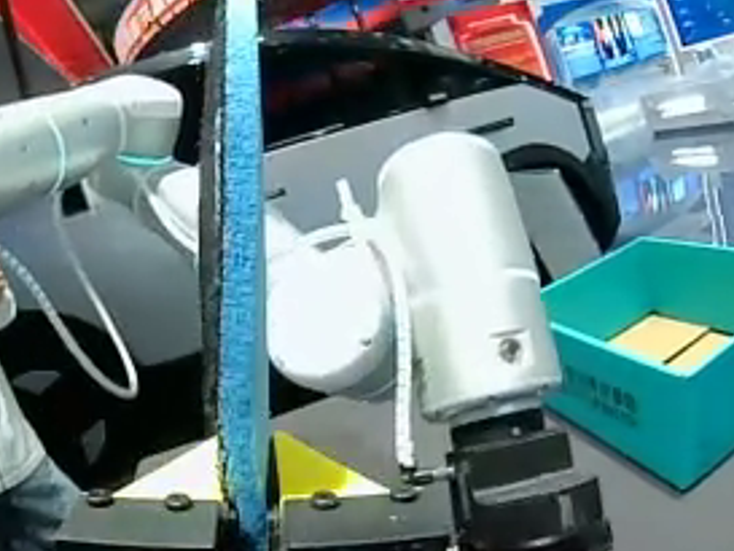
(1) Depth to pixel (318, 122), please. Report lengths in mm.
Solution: 2779 mm
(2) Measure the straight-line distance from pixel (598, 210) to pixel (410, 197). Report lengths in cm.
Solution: 313.7 cm
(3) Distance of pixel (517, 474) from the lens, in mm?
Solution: 318 mm
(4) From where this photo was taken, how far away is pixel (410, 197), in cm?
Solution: 37.1 cm
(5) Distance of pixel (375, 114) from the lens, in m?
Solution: 2.795 m
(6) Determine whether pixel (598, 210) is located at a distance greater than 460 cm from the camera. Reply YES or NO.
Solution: NO
